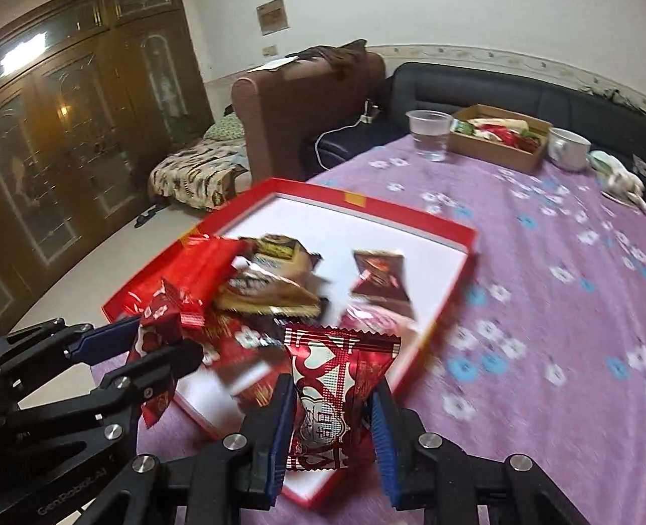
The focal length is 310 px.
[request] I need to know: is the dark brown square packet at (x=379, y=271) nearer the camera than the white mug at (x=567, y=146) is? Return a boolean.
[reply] True
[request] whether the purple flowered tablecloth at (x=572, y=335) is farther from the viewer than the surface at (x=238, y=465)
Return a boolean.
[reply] True
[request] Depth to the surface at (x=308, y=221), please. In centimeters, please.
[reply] The surface at (x=308, y=221) appears at a camera distance of 34.3 cm.
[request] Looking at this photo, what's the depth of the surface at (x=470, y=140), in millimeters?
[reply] In this image, the depth of the surface at (x=470, y=140) is roughly 452 mm.
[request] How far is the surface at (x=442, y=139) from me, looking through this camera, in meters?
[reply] The surface at (x=442, y=139) has a depth from the camera of 0.442 m.
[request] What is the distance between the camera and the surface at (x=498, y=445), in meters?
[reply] Measured from the camera, the surface at (x=498, y=445) is 0.138 m away.
